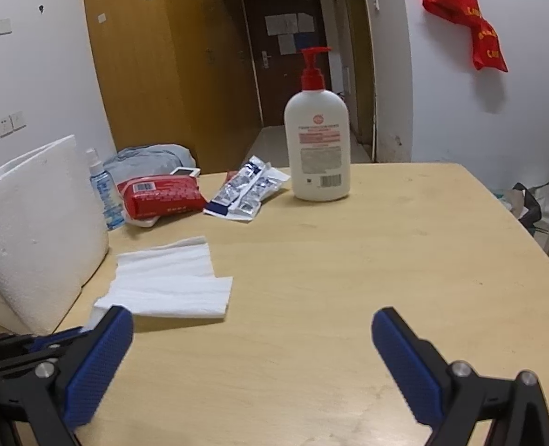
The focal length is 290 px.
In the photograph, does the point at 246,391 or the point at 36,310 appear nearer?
the point at 246,391

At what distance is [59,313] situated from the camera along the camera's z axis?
228mm

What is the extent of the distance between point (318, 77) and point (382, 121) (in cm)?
192.0

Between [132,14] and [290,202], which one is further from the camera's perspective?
[132,14]

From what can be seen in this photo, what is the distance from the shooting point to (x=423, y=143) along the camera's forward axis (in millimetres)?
1378

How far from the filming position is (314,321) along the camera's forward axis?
21.8 centimetres

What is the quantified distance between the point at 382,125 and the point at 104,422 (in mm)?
2210

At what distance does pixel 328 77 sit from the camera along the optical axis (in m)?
3.545

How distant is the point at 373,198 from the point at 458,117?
1373 millimetres

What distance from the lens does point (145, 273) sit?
0.278m

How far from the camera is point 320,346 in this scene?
197mm

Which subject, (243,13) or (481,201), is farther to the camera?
(243,13)

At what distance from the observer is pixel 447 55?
1097mm

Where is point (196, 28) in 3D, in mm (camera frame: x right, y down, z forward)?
(-521, -1387, 1624)

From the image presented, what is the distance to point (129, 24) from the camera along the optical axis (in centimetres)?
123.1

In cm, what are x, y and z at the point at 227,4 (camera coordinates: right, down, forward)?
(-44.6, -233.2, 235.2)

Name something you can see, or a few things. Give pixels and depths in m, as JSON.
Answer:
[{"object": "blue label", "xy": [105, 193], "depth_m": 0.374}, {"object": "dark door", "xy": [284, 49], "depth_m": 3.396}, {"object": "pale wooden bench", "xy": [345, 282], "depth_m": 0.251}, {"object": "yellow wooden wardrobe", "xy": [159, 49], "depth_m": 1.327}]

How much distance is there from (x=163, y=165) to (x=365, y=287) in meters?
1.418
